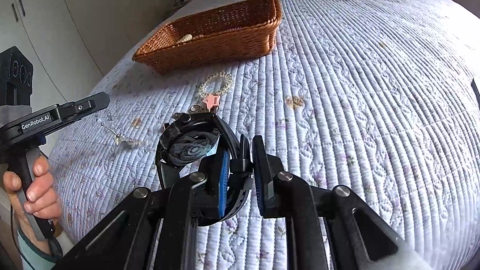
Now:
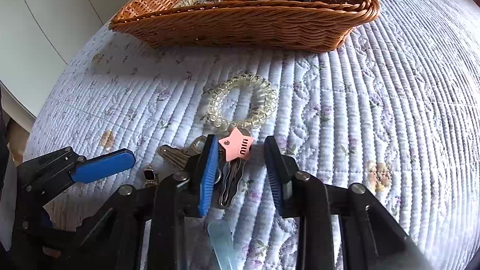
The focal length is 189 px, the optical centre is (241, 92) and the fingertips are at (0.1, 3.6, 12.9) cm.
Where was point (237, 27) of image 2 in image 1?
[210, 50]
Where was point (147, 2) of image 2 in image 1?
[153, 45]
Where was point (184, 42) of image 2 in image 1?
[181, 66]
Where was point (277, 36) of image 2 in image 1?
[232, 51]
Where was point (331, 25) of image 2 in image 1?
[254, 36]
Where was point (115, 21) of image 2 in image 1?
[136, 55]
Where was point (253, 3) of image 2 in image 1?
[215, 34]
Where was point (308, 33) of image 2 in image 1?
[246, 45]
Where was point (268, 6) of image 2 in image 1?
[222, 34]
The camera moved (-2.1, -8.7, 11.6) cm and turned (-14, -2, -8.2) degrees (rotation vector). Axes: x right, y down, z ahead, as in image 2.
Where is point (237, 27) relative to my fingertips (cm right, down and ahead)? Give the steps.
In image 1: (210, 50)
Lens distortion: small
Without the rotation = (210, 50) rotated by (14, 2, 8.2) degrees = (225, -6)
Shift in y = -6 - 27 = -33 px
Pixels from centre = -6 - 92 = -98 px
Depth = (focal length · move down - pixels from centre · move ahead) / shift = (189 · (-8.7) - (-98) · 11.6) / (-33) = (-1644.3 - (-1136.8)) / (-33) = -507.5 / (-33) = 15.4 cm
Right of the camera ≈ -0.3 cm
Down from the camera ≈ -5.5 cm
Offset = (right, down, depth) - fingertips = (-0.3, -5.5, 15.4) - (0.1, 3.6, 12.9) = (-0.4, -9.1, 2.5) cm
Would closing now pinch that exact spot? no
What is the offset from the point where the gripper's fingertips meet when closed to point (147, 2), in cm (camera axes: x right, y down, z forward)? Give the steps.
In image 1: (153, 45)
Lens distortion: too large to triangulate
Estimated depth ≈ 22.9 cm
Right of the camera ≈ -13.8 cm
Down from the camera ≈ -13.2 cm
Offset = (right, down, depth) - fingertips = (-13.8, -13.2, 22.9) - (0.1, 3.6, 12.9) = (-13.9, -16.8, 10.0) cm
Would closing now pinch that exact spot? no
